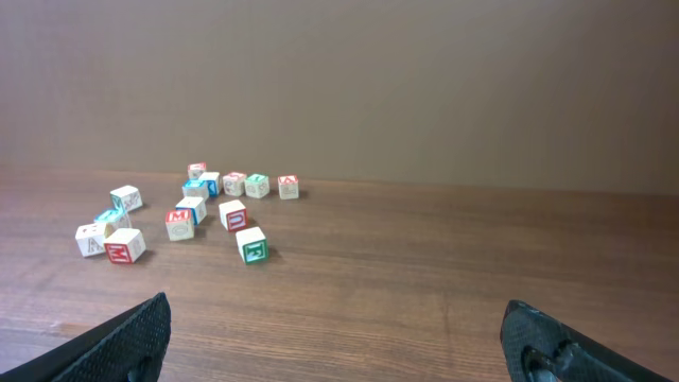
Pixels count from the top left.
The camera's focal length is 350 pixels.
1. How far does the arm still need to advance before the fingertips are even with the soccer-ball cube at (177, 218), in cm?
around 32.8 centimetres
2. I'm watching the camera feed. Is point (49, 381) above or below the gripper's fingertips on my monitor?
below
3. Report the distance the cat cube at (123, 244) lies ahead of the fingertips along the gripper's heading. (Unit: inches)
around 10.6 inches
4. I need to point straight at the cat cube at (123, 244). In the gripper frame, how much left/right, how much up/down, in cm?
left 25.4 centimetres; down 15.6 centimetres
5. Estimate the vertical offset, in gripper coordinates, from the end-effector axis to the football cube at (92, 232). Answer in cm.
down 15.1 centimetres
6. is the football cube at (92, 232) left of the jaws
yes
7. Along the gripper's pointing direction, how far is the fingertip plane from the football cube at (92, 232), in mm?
around 286 millimetres
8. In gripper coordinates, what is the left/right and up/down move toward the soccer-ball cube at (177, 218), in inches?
left 8.4 inches; down 6.0 inches
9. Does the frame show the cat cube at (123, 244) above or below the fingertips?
above
